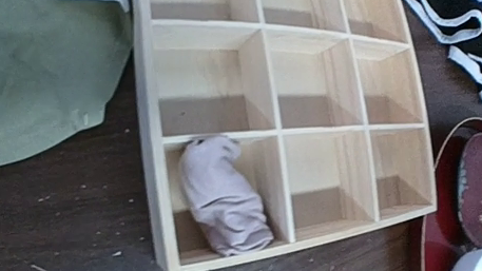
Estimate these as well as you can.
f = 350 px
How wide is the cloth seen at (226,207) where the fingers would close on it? 0.044 m
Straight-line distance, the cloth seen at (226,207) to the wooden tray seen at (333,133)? 0.115 m
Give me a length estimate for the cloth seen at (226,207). 0.081 m
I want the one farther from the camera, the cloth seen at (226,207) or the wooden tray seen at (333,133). the wooden tray
